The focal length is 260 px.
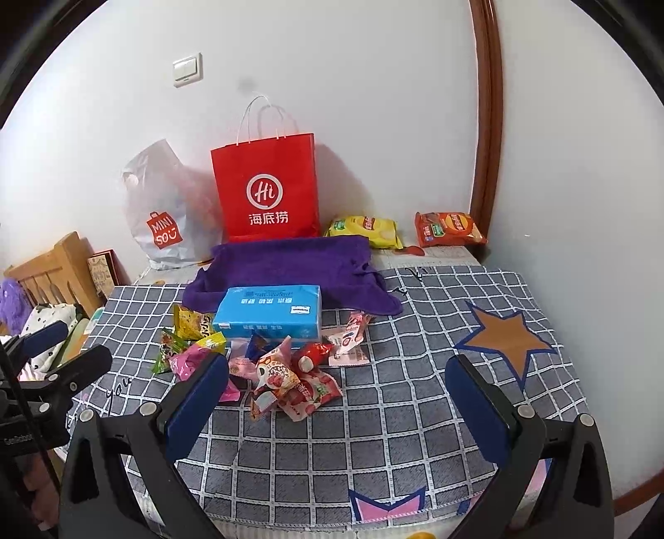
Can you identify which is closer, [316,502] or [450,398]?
[316,502]

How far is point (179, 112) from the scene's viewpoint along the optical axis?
0.474 meters

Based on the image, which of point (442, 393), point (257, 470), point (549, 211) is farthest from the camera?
point (549, 211)

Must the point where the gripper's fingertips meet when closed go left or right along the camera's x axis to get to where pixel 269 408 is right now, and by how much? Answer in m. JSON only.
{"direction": "left", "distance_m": 0.074}

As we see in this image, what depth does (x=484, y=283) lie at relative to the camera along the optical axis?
18.82 inches

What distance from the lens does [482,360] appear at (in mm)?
316

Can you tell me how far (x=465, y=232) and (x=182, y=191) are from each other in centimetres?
70.9

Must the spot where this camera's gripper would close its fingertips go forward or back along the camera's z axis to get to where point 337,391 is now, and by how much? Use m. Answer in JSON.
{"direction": "forward", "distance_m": 0.155}

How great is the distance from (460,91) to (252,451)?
2.858 ft

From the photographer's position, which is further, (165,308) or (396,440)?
(165,308)

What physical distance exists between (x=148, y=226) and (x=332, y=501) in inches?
26.62

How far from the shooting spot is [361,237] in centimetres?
57.3

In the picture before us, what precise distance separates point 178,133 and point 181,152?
5.9cm

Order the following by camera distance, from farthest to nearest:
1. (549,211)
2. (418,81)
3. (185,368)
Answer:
1. (418,81)
2. (549,211)
3. (185,368)

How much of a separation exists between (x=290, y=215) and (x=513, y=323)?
0.512 m

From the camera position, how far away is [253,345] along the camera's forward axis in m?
0.313

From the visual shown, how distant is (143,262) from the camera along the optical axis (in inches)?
28.67

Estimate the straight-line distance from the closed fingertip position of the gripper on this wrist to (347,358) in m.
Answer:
0.217

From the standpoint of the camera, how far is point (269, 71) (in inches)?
17.74

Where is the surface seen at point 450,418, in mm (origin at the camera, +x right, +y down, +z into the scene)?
(134, 161, 250)

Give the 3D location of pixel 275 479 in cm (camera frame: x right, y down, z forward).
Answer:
(-6.6, 21.1, 20.8)

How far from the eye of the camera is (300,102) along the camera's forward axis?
0.512m

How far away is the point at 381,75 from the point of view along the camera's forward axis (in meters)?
0.475

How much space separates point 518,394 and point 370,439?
0.214 m

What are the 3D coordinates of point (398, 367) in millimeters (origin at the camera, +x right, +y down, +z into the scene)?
(84, 116, 330)

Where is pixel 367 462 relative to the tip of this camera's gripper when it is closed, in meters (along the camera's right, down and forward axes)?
(0.031, 0.158, 0.097)
